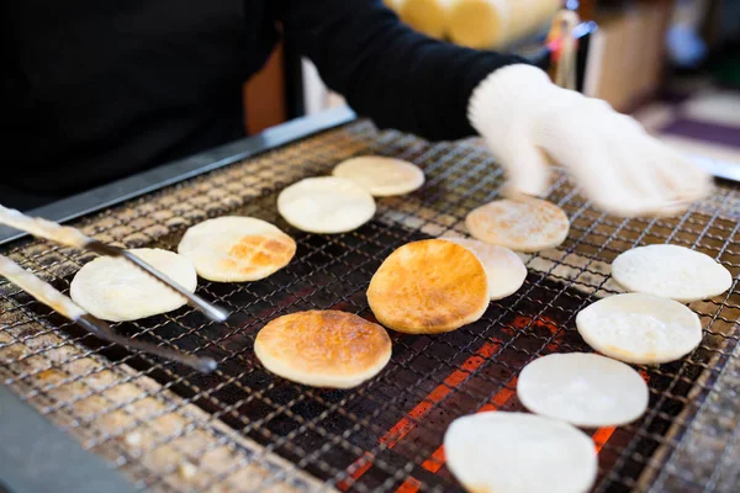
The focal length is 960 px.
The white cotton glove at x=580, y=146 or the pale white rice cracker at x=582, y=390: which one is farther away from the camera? The white cotton glove is the farther one.
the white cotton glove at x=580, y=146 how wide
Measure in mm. I'd estimate 85 mm.
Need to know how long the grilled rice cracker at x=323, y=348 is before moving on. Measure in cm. Maybe 9.2 cm.
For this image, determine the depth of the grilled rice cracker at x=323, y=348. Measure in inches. Approximately 25.7 in.
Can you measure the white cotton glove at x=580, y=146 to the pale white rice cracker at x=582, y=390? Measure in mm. 195 mm or so.
